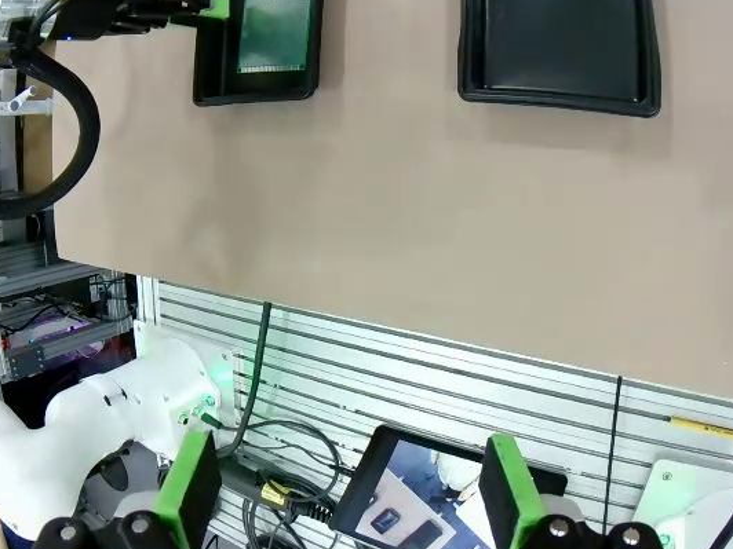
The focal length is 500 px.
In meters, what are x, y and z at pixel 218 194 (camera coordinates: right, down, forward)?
(-0.150, -0.083, 0.486)

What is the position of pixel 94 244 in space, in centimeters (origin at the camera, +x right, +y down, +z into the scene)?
(-37.4, -4.7, 61.0)

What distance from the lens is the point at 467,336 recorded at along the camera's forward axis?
0.390 meters

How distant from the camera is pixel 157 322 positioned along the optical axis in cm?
78.4

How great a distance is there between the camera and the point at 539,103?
0.304m

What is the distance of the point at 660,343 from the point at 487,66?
240 mm

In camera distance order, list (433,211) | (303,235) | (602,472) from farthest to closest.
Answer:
(602,472), (303,235), (433,211)

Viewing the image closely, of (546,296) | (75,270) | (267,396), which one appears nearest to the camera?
(546,296)

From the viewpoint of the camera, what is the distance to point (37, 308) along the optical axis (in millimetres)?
1801

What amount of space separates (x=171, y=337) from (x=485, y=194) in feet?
1.905

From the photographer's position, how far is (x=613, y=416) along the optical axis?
46.7 cm

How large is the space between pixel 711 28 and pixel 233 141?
16.95 inches

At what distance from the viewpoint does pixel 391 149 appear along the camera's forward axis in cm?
39.1

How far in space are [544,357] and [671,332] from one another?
0.102 meters

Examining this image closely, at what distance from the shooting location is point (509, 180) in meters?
0.353

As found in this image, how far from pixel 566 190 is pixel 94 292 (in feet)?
6.288

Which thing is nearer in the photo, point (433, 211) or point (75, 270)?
point (433, 211)

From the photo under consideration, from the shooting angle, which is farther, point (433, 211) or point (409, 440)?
point (409, 440)

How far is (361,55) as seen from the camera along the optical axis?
38.7 centimetres

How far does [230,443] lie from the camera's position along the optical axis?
719mm

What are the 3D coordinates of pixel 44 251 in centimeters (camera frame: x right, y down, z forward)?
(-144.4, -12.9, 189.7)

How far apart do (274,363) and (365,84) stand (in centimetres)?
42.3

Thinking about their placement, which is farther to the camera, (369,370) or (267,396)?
(267,396)
